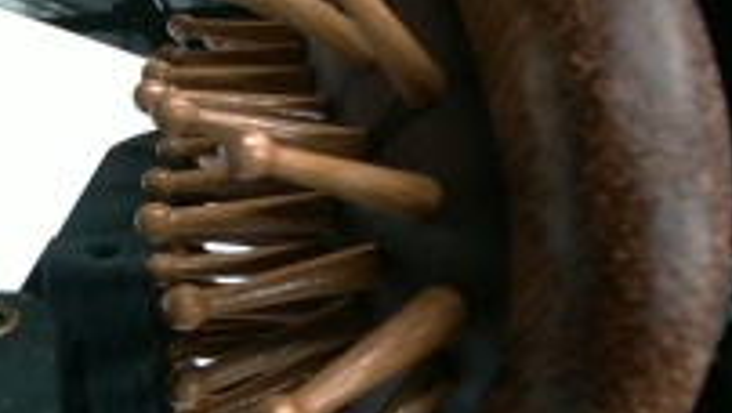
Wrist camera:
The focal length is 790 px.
Between the spot at 523,288 and the spot at 12,157, which is further from where the shot was taken?
Answer: spot at 12,157
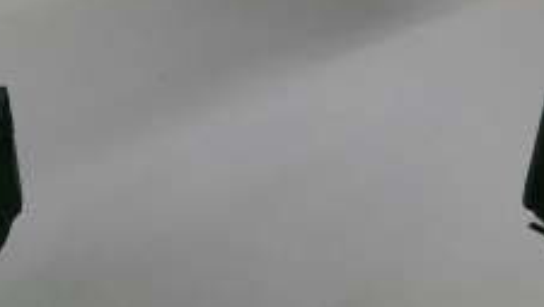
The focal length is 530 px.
Between the spot at 404,134 and the spot at 484,271, which is further from where the shot was taken?
Answer: spot at 404,134
